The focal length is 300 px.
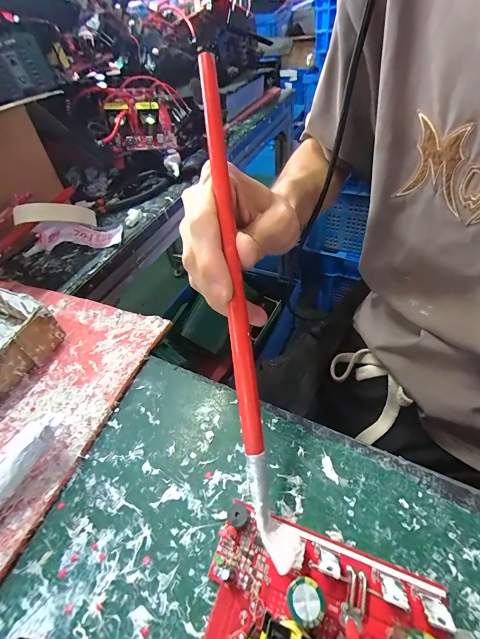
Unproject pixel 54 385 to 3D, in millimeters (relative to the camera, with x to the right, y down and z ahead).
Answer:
(-150, 53, 241)

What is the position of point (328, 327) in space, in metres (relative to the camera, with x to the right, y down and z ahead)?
(0.126, 0.012, 0.423)

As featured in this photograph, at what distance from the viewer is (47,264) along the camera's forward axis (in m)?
0.360

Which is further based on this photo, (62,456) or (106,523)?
(62,456)

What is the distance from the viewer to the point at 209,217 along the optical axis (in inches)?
5.95

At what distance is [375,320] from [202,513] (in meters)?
0.303

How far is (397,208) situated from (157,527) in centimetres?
31.1

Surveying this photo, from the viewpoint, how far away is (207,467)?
19.2cm

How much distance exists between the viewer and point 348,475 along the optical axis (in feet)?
0.591

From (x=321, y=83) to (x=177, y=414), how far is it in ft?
1.085

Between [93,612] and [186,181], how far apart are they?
47.4cm

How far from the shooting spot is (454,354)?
28.4 cm

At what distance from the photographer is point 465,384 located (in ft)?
0.919

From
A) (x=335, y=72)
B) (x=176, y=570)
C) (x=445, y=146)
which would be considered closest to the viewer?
(x=176, y=570)

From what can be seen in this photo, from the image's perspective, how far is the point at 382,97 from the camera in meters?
0.237

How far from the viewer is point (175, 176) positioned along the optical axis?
0.454 meters

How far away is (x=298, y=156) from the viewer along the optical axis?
35.5cm

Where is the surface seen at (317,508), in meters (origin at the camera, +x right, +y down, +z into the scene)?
(0.045, 0.108, 0.171)

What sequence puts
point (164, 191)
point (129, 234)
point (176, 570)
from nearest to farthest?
point (176, 570), point (129, 234), point (164, 191)

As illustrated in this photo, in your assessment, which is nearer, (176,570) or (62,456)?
(176,570)

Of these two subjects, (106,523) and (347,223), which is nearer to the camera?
(106,523)

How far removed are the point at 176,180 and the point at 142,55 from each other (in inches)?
10.38

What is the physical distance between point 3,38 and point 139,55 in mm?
258
